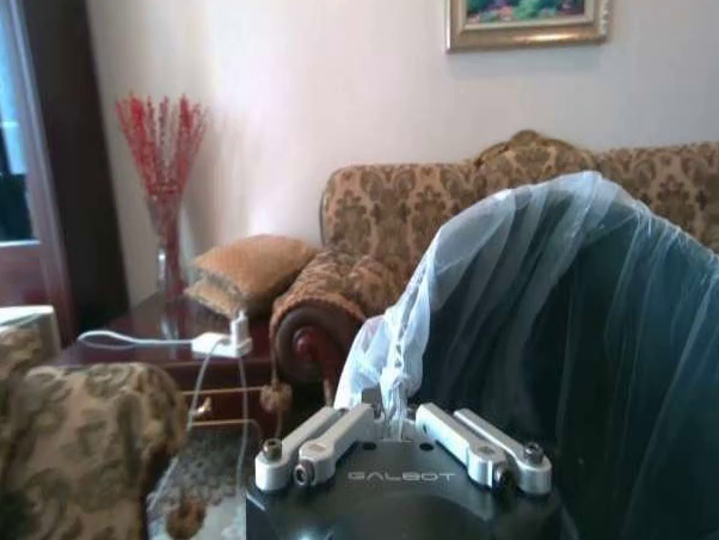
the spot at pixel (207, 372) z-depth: 52.2 in.
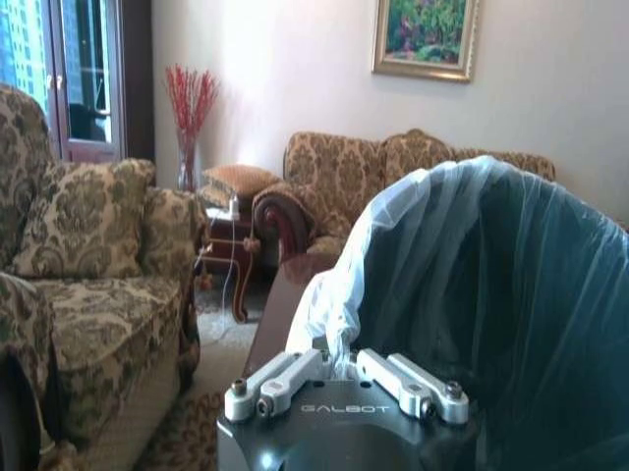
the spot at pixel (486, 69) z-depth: 101.0 in.
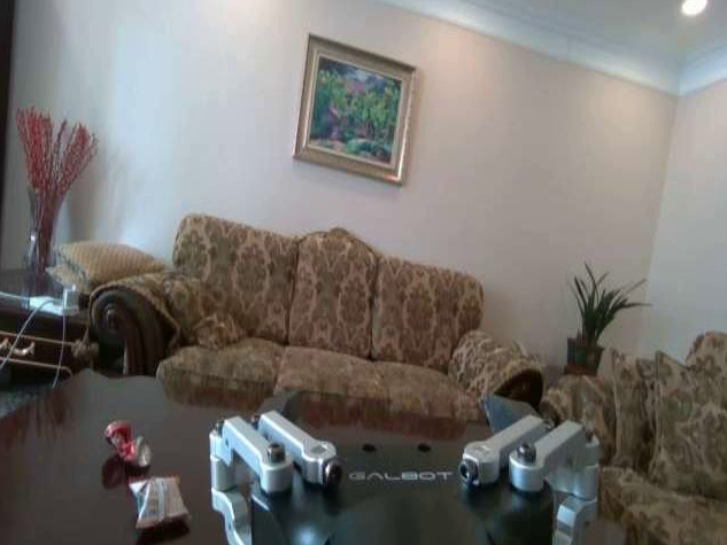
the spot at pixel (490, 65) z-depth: 109.2 in.
